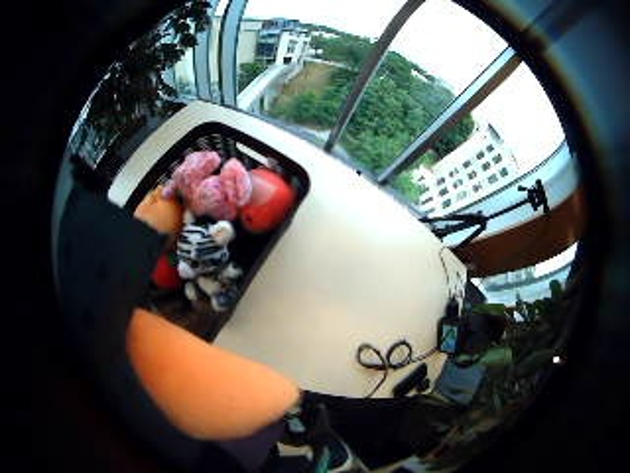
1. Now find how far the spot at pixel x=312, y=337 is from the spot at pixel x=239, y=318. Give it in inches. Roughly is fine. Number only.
6
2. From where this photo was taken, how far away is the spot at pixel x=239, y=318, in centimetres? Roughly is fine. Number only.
25
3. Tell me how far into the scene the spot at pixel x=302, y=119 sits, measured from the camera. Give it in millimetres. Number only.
775
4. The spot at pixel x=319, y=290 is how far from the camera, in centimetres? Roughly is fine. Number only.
32
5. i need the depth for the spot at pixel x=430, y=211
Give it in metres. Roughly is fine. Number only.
0.99
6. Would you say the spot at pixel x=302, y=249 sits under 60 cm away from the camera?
yes
